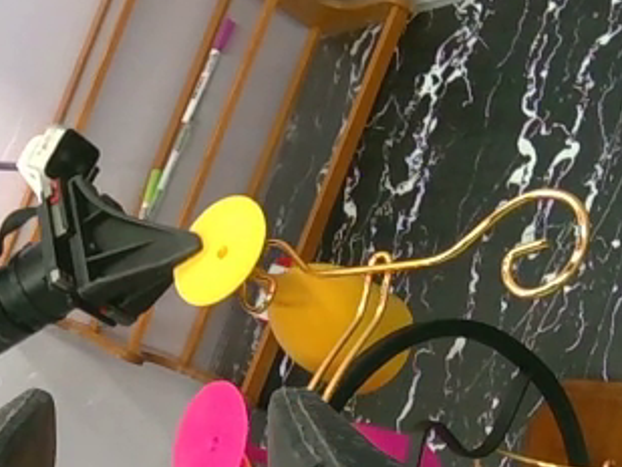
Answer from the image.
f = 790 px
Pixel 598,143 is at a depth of 67.7 cm.
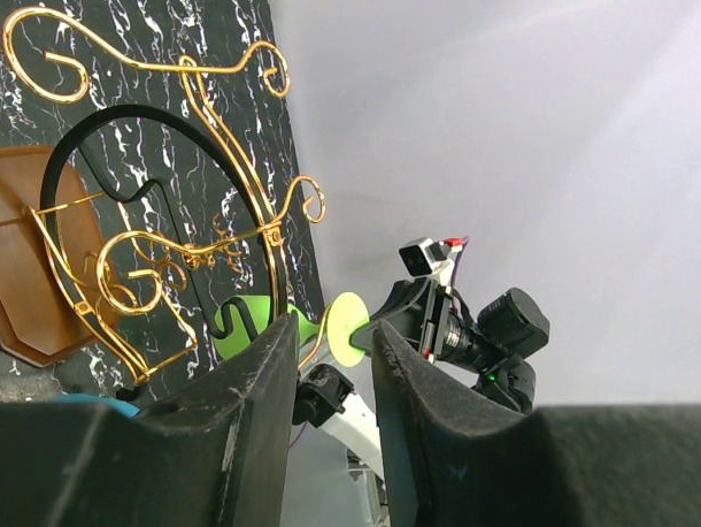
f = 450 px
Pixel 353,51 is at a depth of 87.3 cm.
